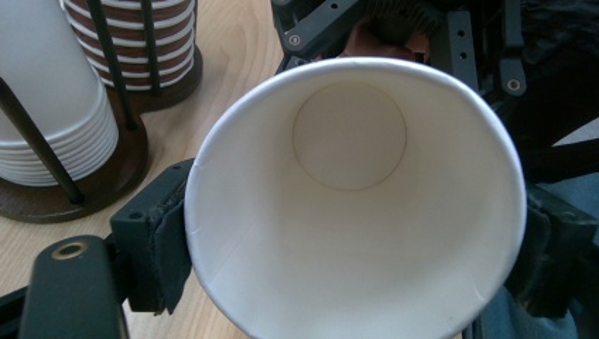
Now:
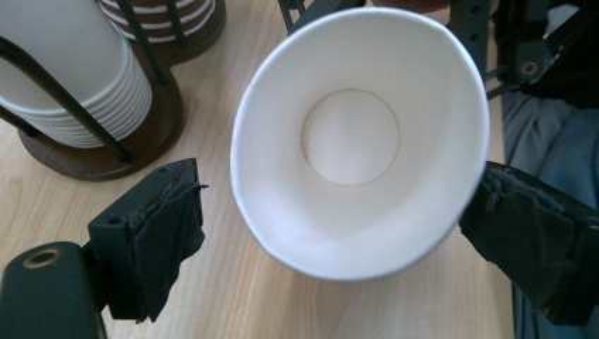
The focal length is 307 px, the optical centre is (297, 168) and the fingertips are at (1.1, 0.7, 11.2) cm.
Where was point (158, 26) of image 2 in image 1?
[137, 75]
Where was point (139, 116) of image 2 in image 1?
[101, 157]
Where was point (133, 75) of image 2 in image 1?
[103, 117]
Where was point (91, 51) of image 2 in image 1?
[66, 88]
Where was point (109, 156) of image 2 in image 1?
[59, 197]
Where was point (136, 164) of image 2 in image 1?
[89, 207]
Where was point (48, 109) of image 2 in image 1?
[6, 141]
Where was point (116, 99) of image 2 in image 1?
[82, 137]
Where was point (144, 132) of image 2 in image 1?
[103, 174]
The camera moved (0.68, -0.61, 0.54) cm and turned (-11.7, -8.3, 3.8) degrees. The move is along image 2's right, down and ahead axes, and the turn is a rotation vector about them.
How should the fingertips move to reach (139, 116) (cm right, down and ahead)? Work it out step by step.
Match in image 1: (101, 157)
Lens distortion: small
Without the rotation = (101, 157) rotated by (11.7, 8.3, -3.8) degrees = (153, 107)
Parallax in x = 153 - 139 = 14 px
Pixels from centre = 153 - 297 = -144 px
Depth = (focal length * move right - pixels from centre * move ahead) / parallax = (307 * 0.68 - (-144) * 0.54) / 14 = (208.76 - (-77.76)) / 14 = 286.52 / 14 = 20.5 cm
Right of the camera: about -10.7 cm
Down from the camera: about -3.5 cm
Offset = (right, down, depth) - fingertips = (-10.7, -3.5, 20.5) - (1.1, 0.7, 11.2) = (-11.8, -4.2, 9.3) cm
If I closed now, would that point be between the fingertips? no
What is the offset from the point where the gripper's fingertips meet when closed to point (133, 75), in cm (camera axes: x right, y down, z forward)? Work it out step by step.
Match in image 1: (103, 117)
Lens distortion: small
Without the rotation = (103, 117) rotated by (11.7, 8.3, -3.8) degrees = (148, 68)
Parallax in x = 148 - 133 = 15 px
Pixels from centre = 148 - 297 = -149 px
Depth = (focal length * move right - pixels from centre * move ahead) / parallax = (307 * 0.68 - (-149) * 0.54) / 15 = (208.76 - (-80.46)) / 15 = 289.22 / 15 = 19.3 cm
Right of the camera = (x - centre x) * depth / focal length = (133 - 297) * 19.3 / 307 = -10.3 cm
Down from the camera = (y - centre y) * depth / focal length = (75 - 168) * 19.3 / 307 = -5.8 cm
Offset = (right, down, depth) - fingertips = (-10.3, -5.8, 19.3) - (1.1, 0.7, 11.2) = (-11.4, -6.5, 8.1) cm
If I closed now, would that point be between the fingertips? no
